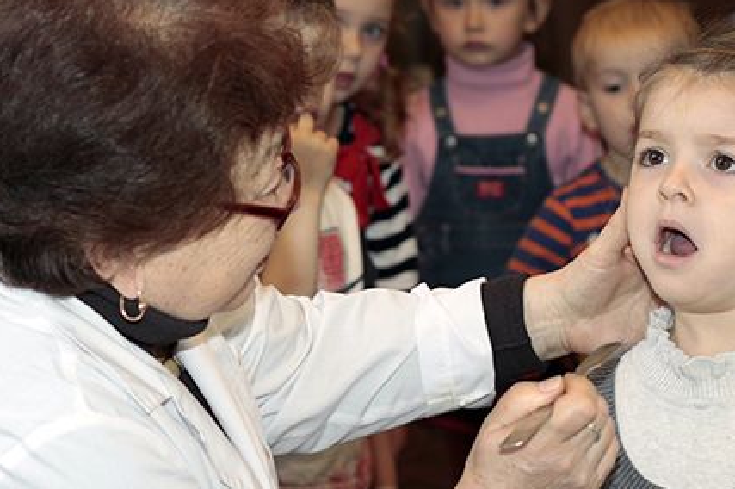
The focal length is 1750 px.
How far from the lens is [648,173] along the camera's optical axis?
188 centimetres

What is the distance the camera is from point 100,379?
158 cm

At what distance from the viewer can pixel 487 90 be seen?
144 inches

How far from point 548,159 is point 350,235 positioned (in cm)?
79

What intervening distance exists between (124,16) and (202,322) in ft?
1.06

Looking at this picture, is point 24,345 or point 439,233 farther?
point 439,233

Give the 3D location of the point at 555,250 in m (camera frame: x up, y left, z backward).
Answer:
(-0.01, -0.32, -3.02)

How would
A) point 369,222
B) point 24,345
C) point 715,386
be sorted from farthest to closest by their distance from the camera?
point 369,222 > point 715,386 > point 24,345

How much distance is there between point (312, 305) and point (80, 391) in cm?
62

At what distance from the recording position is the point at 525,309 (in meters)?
2.07

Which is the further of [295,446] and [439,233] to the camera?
[439,233]

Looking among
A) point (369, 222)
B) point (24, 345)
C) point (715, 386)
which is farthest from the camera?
point (369, 222)

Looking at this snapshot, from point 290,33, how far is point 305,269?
1015 mm

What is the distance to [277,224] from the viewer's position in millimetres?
1639

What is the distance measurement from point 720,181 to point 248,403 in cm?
56

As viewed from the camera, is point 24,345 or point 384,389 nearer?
point 24,345

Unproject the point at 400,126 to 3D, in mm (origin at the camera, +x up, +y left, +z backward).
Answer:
(228, -63, -3389)

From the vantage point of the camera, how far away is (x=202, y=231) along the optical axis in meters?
1.59

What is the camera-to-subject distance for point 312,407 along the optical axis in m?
2.04

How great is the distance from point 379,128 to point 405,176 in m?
0.18

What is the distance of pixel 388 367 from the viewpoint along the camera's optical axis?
6.75 feet

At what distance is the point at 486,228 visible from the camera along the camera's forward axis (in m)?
3.49

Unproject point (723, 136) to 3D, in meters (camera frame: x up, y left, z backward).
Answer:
(0.11, -0.38, -1.85)
